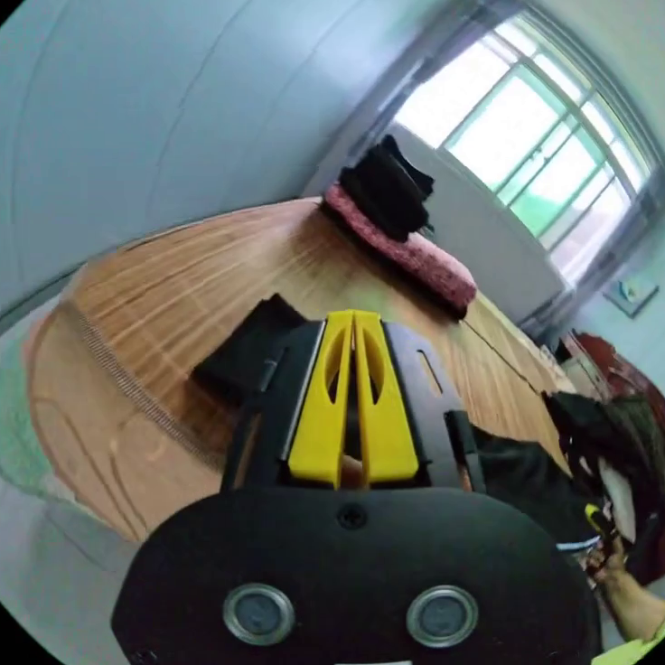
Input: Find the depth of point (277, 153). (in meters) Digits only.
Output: 1.592
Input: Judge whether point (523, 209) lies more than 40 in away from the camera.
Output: Yes
